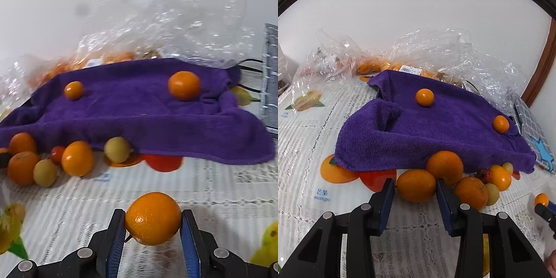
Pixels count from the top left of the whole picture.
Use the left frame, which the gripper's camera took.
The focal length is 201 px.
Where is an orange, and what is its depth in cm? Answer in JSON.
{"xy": [153, 218], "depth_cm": 10.3}
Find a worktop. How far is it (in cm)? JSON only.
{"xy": [214, 183], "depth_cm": 16.4}
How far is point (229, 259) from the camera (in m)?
0.068
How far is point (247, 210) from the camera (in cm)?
14.0
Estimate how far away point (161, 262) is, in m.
0.122
